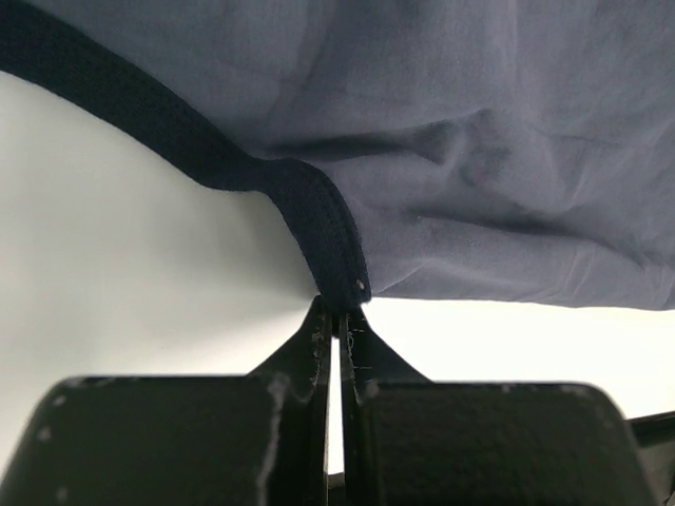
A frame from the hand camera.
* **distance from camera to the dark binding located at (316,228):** 133 mm
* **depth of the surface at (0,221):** 109 mm
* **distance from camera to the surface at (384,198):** 151 mm
